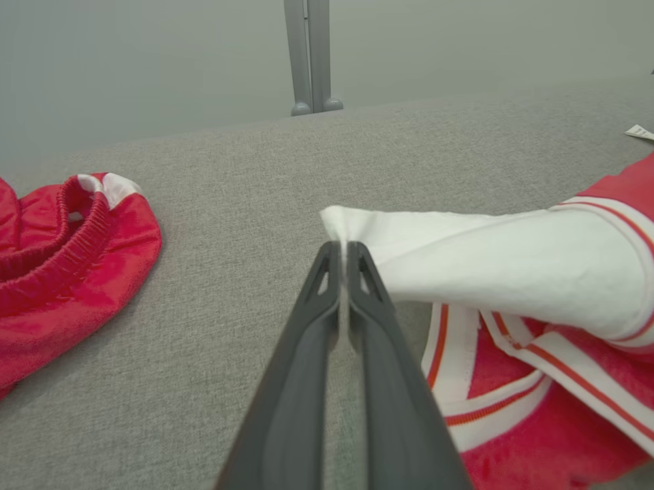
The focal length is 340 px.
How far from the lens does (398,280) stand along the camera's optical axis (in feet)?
0.35

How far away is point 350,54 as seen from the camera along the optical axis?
0.61m

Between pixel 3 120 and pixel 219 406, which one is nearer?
pixel 219 406

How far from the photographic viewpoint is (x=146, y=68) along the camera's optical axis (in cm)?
53.3

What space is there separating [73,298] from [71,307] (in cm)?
2.0

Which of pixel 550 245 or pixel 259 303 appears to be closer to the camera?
pixel 550 245

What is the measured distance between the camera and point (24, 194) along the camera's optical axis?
0.27 meters

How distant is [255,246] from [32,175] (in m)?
0.25

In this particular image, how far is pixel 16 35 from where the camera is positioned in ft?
1.49

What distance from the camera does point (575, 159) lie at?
0.857 feet

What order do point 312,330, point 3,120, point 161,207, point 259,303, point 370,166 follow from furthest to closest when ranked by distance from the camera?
point 3,120, point 370,166, point 161,207, point 259,303, point 312,330

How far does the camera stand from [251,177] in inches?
10.28

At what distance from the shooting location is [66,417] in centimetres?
15.0

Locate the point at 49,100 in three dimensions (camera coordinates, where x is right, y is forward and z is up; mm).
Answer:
(-453, 525, 236)

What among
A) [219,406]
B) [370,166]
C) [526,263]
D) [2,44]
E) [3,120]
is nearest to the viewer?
[526,263]

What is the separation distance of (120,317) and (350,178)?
6.88 inches

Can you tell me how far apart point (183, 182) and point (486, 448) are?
25.7 centimetres

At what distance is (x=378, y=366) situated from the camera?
0.07m

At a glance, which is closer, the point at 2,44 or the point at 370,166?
the point at 370,166

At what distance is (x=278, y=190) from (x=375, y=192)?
0.07 meters

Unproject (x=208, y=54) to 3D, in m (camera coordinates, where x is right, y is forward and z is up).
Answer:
(-0.197, 0.542, 0.319)

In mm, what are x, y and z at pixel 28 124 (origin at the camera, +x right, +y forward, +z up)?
(-500, 540, 203)

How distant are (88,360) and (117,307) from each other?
2.9 centimetres
